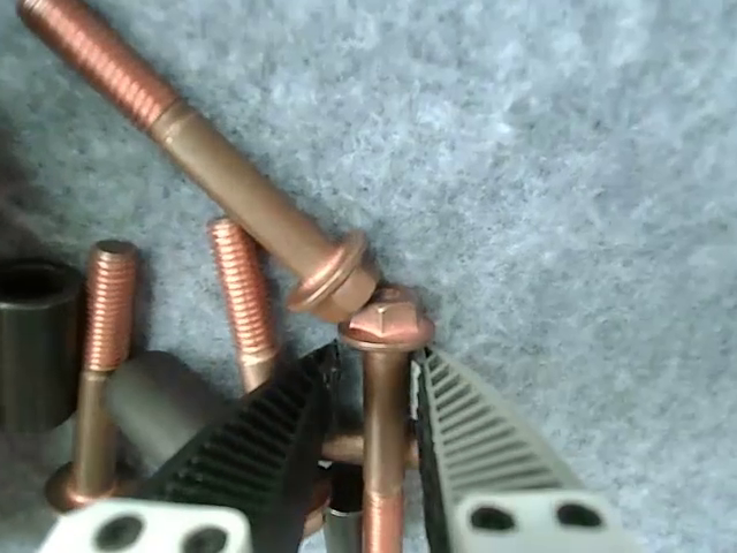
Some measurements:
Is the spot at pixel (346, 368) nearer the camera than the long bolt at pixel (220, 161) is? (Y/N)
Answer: N
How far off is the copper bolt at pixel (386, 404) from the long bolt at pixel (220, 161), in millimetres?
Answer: 59 millimetres
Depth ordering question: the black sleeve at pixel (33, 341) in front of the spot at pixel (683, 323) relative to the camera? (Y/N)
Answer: Y
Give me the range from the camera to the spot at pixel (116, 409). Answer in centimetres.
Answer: 11.2 centimetres
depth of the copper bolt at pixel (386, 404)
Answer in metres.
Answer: 0.111 metres
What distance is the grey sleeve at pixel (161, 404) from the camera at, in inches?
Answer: 4.3 inches
